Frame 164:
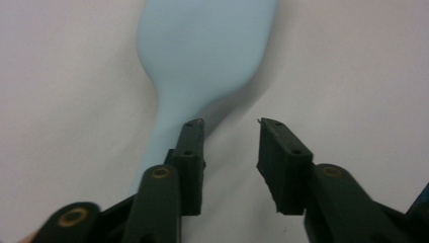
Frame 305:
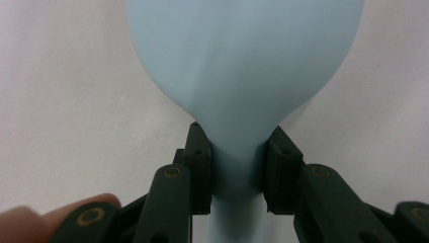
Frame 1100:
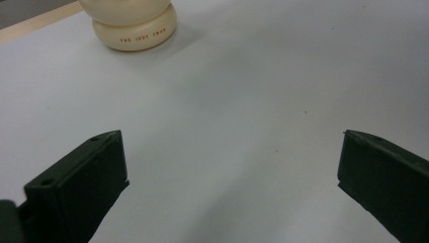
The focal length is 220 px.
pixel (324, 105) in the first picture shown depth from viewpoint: 0.15 meters
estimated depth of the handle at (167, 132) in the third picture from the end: 0.10 meters
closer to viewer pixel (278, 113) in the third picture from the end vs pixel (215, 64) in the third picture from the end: pixel (215, 64) in the third picture from the end
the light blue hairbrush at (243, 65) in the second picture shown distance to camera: 0.06 meters
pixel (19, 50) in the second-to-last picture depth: 0.12 meters
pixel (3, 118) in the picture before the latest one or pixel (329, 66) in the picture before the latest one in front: pixel (329, 66) in the picture before the latest one
